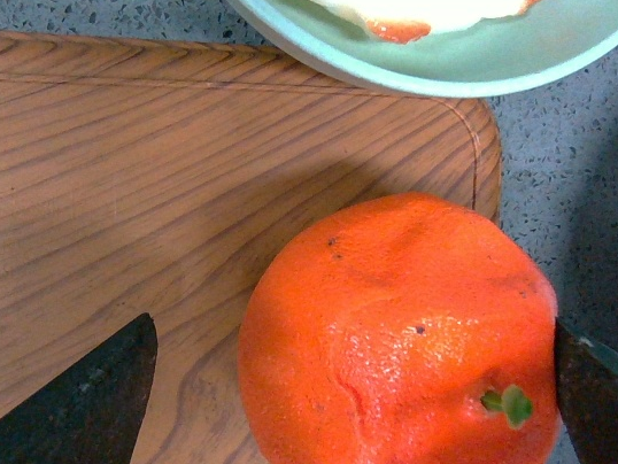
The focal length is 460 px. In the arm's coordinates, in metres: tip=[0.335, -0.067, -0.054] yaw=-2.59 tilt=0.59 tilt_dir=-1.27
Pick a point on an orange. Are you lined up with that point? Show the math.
Orange: pixel (394, 357)
Spot straight below the gripper: (347, 333)
Error right in the picture: about 0.003 m
Error up in the picture: about -0.002 m
Picture right, in the arm's axes = (cos(yaw), sin(yaw)) = (cos(-2.59), sin(-2.59)) = (-0.852, -0.524)
Picture up, in the arm's axes = (-sin(yaw), cos(yaw)) = (0.524, -0.852)
Move = error right * picture right + error up * picture up = 0.003 * (-0.852, -0.524) + (-0.002) * (0.524, -0.852) = (-0.004, 0.000) m
Target = tip + move = (0.335, -0.067) + (-0.004, 0.000) = (0.331, -0.067) m
Length of the move = sqrt((-0.004)^2 + 0.000^2) = 0.004 m
Lined up (within 0.02 m)? 0.004 < 0.02, so yes
